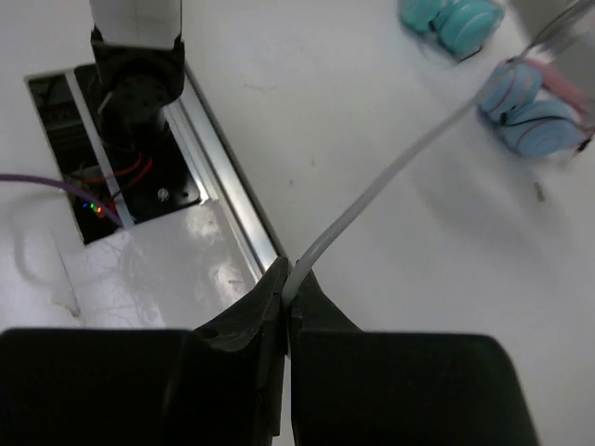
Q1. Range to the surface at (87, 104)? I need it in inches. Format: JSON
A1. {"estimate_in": 15.2}

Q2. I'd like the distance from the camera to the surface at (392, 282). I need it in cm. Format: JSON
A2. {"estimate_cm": 40.1}

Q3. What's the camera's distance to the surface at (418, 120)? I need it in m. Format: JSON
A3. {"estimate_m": 0.515}

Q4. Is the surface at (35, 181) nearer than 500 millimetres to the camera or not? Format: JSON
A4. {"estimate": true}

